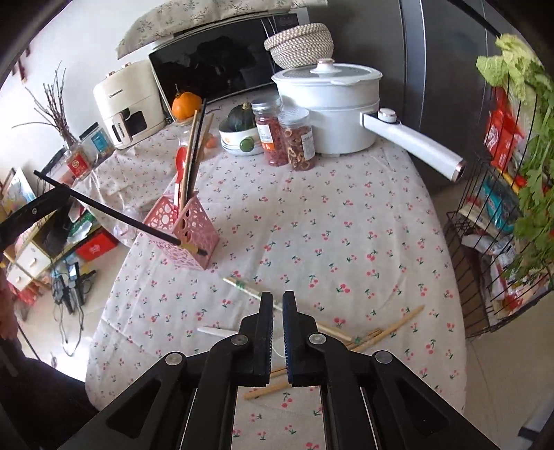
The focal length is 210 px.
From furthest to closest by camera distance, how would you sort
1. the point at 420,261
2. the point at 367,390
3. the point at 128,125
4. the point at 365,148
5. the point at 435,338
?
1. the point at 128,125
2. the point at 365,148
3. the point at 420,261
4. the point at 435,338
5. the point at 367,390

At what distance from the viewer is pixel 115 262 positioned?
83.3cm

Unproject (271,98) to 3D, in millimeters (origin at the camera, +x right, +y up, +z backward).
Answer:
(-14, 277, -338)

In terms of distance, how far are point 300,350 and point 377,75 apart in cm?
45.4

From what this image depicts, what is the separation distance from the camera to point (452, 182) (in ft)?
2.21

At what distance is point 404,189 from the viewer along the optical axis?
13.33 inches

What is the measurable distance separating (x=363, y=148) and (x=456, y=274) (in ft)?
1.23

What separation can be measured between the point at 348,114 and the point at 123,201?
2.624ft

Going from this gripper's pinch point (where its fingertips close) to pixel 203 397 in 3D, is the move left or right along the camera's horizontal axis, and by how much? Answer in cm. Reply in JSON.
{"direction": "left", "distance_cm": 2.3}

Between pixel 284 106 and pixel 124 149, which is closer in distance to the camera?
pixel 284 106

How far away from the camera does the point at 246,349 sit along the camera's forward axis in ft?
0.25

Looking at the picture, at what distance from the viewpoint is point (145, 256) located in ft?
1.19

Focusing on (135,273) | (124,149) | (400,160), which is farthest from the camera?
(124,149)

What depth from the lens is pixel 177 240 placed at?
24.6 cm

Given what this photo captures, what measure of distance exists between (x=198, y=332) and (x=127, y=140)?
635mm

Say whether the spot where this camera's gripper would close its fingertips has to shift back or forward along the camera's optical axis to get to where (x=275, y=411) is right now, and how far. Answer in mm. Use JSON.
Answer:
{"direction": "forward", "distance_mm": 52}

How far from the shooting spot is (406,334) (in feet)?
0.67

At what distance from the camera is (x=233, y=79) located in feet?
1.61

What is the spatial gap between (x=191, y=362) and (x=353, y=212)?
0.32 metres

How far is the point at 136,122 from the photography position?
1.661 feet

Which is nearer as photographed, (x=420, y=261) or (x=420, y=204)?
(x=420, y=261)

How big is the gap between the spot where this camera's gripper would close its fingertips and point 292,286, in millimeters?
150

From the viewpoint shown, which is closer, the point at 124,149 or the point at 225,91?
the point at 225,91

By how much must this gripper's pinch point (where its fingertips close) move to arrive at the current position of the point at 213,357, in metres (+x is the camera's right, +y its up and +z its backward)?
(-0.025, -0.005, 0.062)

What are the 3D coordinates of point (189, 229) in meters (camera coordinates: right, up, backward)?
(-0.123, 0.020, -0.274)

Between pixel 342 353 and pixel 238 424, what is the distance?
0.681ft

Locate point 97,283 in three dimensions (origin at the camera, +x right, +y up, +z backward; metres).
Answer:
(-0.922, -0.202, -0.779)
